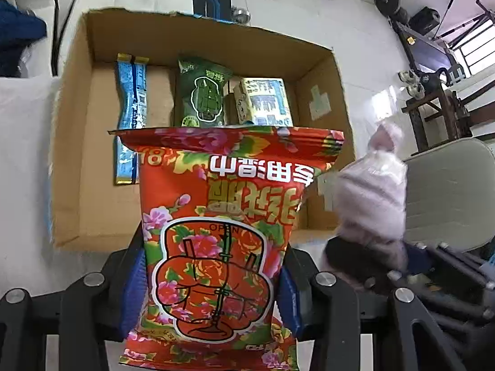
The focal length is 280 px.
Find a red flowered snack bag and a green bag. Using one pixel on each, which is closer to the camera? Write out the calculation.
Red flowered snack bag: at (221, 194), depth ≈ 8.7 cm
Green bag: at (201, 80), depth ≈ 34.0 cm
Compare the depths: 8.7 < 34.0
Answer: red flowered snack bag
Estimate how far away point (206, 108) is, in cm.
33.5
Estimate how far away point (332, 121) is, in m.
0.344
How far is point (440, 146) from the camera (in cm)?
65.2
